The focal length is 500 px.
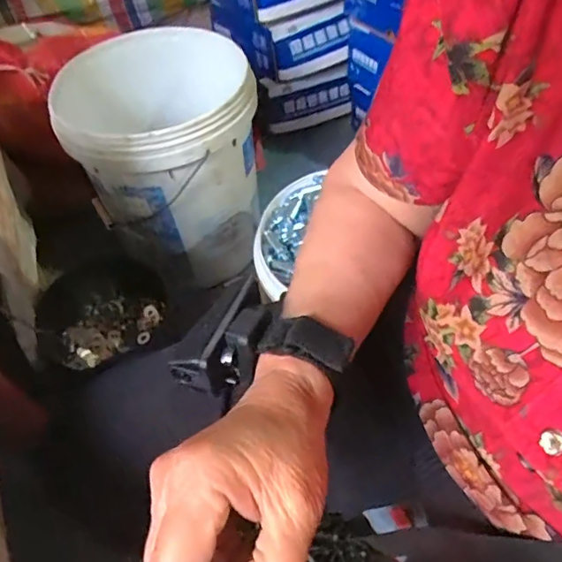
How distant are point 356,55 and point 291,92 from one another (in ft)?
0.564

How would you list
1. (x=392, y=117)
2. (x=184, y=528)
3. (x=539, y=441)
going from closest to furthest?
(x=184, y=528), (x=539, y=441), (x=392, y=117)

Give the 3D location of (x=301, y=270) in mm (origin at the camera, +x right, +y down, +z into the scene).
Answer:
(13, -7, 325)

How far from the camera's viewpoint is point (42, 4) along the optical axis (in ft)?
3.946

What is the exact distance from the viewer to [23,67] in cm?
79.9

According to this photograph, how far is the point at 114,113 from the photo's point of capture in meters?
0.915

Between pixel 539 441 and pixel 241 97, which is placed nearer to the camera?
pixel 539 441

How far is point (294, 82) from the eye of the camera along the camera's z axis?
1.096 meters

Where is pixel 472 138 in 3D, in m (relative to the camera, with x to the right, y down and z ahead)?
(0.100, -0.075, 0.263)

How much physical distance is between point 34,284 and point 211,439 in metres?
0.697

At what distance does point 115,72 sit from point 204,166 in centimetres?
28.1

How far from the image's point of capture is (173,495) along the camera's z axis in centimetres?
19.5

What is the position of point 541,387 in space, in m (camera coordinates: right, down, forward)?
(0.134, 0.055, 0.258)

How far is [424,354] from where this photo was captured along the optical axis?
0.346m

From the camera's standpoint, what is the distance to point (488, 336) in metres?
0.274

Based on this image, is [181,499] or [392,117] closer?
[181,499]

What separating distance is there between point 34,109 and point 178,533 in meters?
0.895

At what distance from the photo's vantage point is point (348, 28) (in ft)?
3.462

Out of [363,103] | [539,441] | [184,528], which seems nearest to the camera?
[184,528]

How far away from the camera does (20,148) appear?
968 mm

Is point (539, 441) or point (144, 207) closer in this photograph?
point (539, 441)

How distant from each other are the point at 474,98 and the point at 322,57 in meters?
0.917

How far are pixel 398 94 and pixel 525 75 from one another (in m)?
0.076
